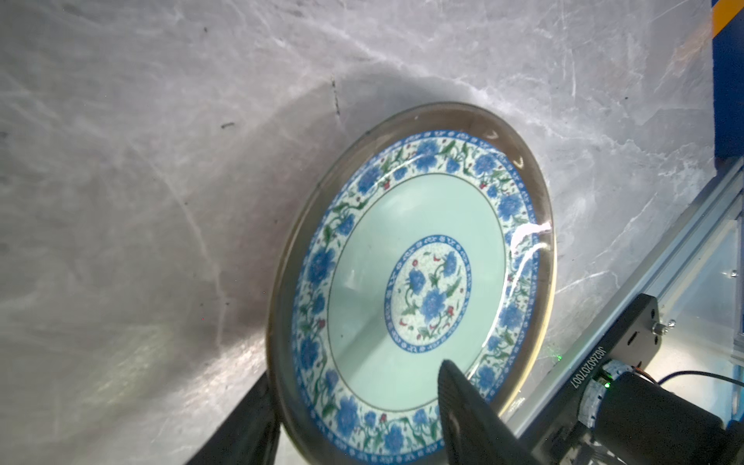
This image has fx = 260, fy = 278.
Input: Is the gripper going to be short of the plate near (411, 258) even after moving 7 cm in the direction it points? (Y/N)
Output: N
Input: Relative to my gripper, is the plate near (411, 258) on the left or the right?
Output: Right.
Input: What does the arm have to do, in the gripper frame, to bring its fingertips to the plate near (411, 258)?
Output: 2.3 cm to the right, then 2.4 cm up, then 3.8 cm forward.
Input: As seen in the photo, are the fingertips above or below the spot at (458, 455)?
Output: Above.
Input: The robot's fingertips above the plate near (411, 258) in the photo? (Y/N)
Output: N.
